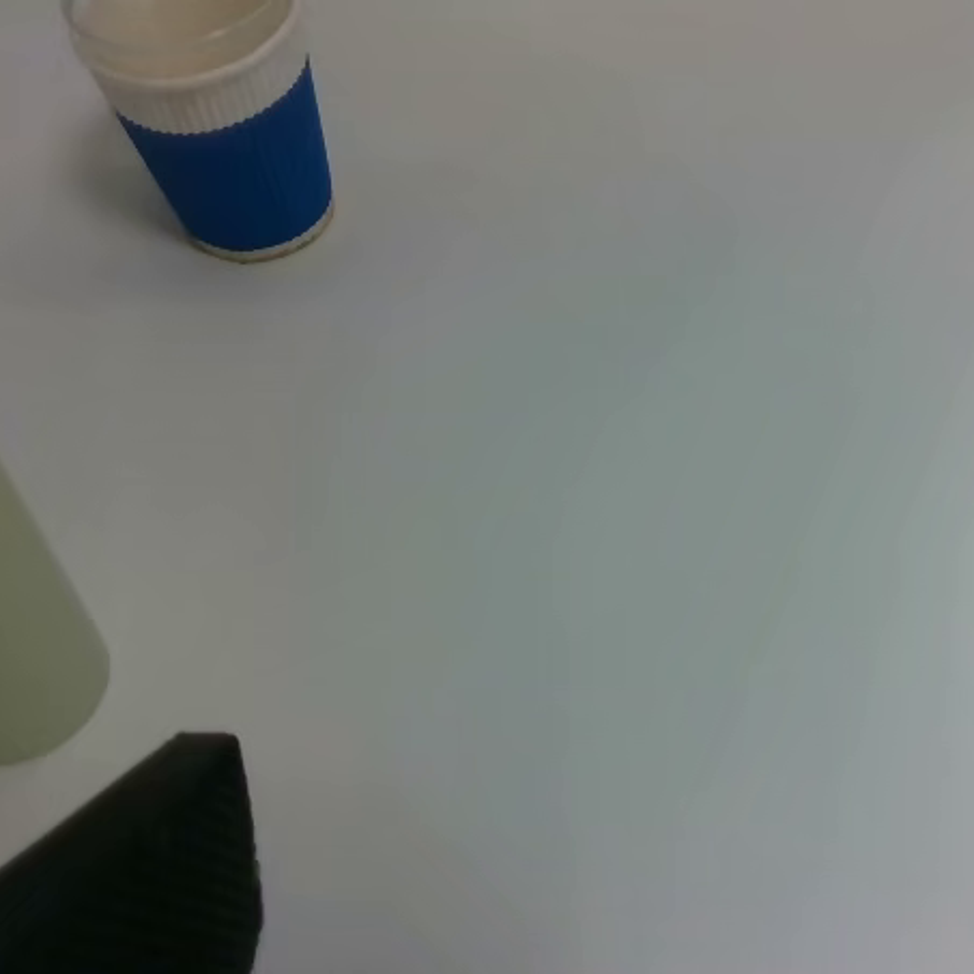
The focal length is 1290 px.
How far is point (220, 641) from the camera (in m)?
0.394
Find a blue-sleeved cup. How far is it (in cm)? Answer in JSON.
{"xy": [205, 80], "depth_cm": 41.1}
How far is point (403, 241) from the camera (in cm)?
49.5
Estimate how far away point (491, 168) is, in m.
0.518
